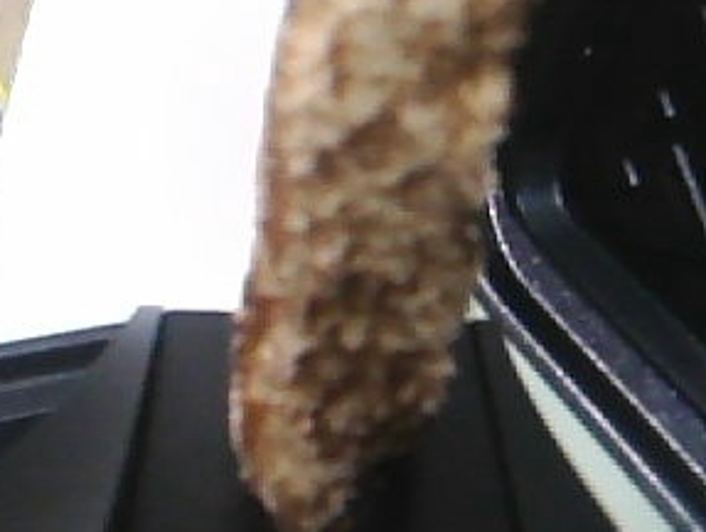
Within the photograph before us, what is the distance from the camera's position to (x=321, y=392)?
0.272ft

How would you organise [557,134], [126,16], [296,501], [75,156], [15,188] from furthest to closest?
[15,188]
[75,156]
[126,16]
[557,134]
[296,501]

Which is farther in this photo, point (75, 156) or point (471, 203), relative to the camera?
point (75, 156)

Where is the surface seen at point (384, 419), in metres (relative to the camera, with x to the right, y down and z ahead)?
(0.002, 0.011, 0.086)

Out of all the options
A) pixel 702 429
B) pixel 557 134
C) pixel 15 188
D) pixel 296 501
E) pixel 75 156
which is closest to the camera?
pixel 296 501

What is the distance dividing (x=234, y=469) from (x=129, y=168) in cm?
36.0

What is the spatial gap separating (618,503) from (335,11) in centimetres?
12.1

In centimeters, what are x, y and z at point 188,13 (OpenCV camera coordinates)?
(-5.6, -8.6, 40.3)

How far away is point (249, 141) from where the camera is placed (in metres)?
0.368

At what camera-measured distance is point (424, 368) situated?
8.4 cm

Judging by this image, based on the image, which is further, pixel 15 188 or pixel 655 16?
pixel 15 188

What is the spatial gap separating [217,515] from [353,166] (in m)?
0.030

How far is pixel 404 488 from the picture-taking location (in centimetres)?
8.9

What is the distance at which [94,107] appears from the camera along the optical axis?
0.467m

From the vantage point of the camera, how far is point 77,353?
187mm

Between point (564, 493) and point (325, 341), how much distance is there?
0.074 feet

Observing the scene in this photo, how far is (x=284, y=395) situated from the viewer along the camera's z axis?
0.274ft

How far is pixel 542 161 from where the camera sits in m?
0.189

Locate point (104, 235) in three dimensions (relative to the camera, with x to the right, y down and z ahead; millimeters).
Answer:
(-95, -12, 459)

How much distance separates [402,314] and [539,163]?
114 millimetres

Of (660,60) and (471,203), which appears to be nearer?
(471,203)

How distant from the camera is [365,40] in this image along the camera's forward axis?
67mm
